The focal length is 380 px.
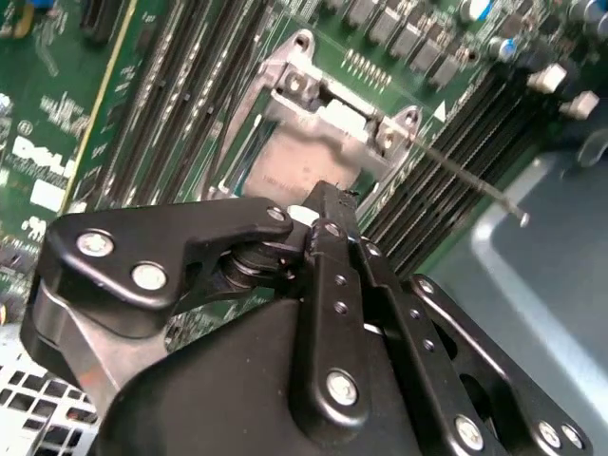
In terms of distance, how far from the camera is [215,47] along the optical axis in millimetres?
144

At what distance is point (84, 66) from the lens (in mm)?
146

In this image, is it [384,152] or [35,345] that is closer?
[35,345]

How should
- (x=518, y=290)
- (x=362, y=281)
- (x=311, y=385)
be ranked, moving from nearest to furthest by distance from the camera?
1. (x=311, y=385)
2. (x=362, y=281)
3. (x=518, y=290)

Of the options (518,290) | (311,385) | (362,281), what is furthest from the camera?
(518,290)

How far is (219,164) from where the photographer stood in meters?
0.17

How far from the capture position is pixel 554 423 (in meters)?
0.09

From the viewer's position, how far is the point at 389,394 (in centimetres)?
7.6

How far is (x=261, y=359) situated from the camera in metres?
0.07

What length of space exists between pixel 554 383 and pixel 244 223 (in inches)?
4.66

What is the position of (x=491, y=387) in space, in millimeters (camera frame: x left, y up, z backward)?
(-49, -42, -96)

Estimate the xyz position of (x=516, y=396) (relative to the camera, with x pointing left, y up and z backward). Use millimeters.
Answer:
(-51, -41, -88)

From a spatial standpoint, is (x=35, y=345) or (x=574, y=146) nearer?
(x=35, y=345)

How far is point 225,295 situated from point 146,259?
0.04 meters

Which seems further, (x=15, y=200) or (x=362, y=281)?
(x=15, y=200)

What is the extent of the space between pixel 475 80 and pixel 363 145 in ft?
0.18

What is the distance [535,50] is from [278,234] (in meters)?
0.12

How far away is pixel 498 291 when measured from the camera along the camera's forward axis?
0.16 meters

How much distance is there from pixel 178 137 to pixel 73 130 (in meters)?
0.04

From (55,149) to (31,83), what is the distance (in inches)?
1.08

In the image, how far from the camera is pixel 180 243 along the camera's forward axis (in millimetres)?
81

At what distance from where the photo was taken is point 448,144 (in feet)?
0.55

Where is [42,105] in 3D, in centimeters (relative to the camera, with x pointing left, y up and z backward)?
(10.7, 4.9, -15.2)
